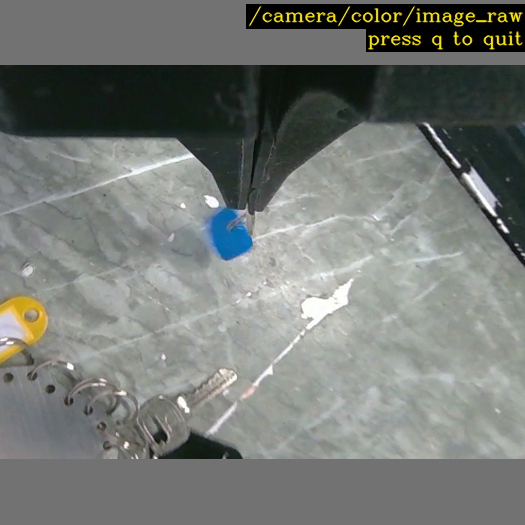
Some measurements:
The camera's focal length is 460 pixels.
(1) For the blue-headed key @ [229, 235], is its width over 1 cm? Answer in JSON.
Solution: {"estimate": true}
